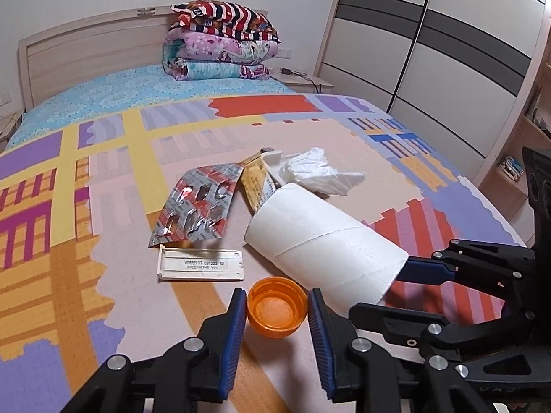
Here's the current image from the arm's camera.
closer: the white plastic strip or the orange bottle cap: orange bottle cap
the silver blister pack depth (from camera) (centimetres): 18.1
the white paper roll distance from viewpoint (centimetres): 15.2
